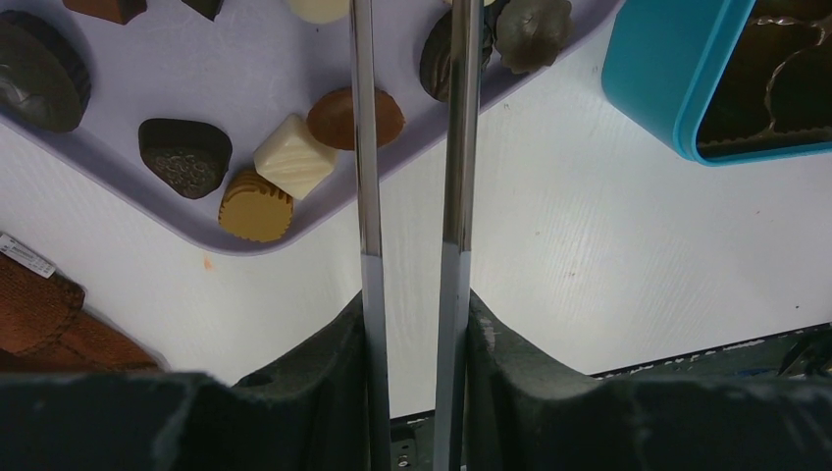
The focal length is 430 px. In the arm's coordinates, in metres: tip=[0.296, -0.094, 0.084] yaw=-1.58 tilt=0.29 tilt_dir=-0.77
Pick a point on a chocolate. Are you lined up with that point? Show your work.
Chocolate: at (182, 146)
Spot straight below the gripper: (386, 181)
Offset right in the picture ≈ -0.077 m
Offset up in the picture ≈ 0.035 m
Picture right, in the arm's axes = (cos(yaw), sin(yaw)) = (cos(-1.58), sin(-1.58)) = (-0.009, -1.000)
Picture up, in the arm's axes = (-sin(yaw), cos(yaw)) = (1.000, -0.009)
Move = offset right · picture right + offset up · picture up = -0.077 · (-0.009, -1.000) + 0.035 · (1.000, -0.009) = (0.036, 0.077) m
New position = tip + move = (0.296, -0.094) + (0.036, 0.077) = (0.332, -0.017) m
Distance to move = √(0.036² + 0.077²) = 0.085 m
Lined up (within 0.02 m)? 0.085 ≥ 0.02, so no
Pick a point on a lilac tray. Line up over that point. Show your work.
Lilac tray: at (233, 73)
Spot straight below the gripper: (386, 181)
Offset right in the picture ≈ -0.056 m
Offset up in the picture ≈ 0.057 m
Picture right, in the arm's axes = (cos(yaw), sin(yaw)) = (cos(-1.58), sin(-1.58)) = (-0.009, -1.000)
Picture up, in the arm's axes = (-sin(yaw), cos(yaw)) = (1.000, -0.009)
Move = offset right · picture right + offset up · picture up = -0.056 · (-0.009, -1.000) + 0.057 · (1.000, -0.009) = (0.058, 0.055) m
New position = tip + move = (0.296, -0.094) + (0.058, 0.055) = (0.354, -0.039) m
Distance to move = √(0.058² + 0.055²) = 0.080 m
Lined up to begin with (within 0.02 m)? 0.080 ≥ 0.02, so no
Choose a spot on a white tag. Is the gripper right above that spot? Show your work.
White tag: at (16, 250)
Spot straight below the gripper: (386, 181)
Offset right in the picture ≈ -0.164 m
Offset up in the picture ≈ -0.011 m
Picture right, in the arm's axes = (cos(yaw), sin(yaw)) = (cos(-1.58), sin(-1.58)) = (-0.009, -1.000)
Picture up, in the arm's axes = (-sin(yaw), cos(yaw)) = (1.000, -0.009)
Move = offset right · picture right + offset up · picture up = -0.164 · (-0.009, -1.000) + (-0.011) · (1.000, -0.009) = (-0.010, 0.164) m
New position = tip + move = (0.296, -0.094) + (-0.010, 0.164) = (0.286, 0.070) m
Distance to move = √((-0.010)² + 0.164²) = 0.164 m
Lined up (within 0.02 m)? 0.164 ≥ 0.02, so no
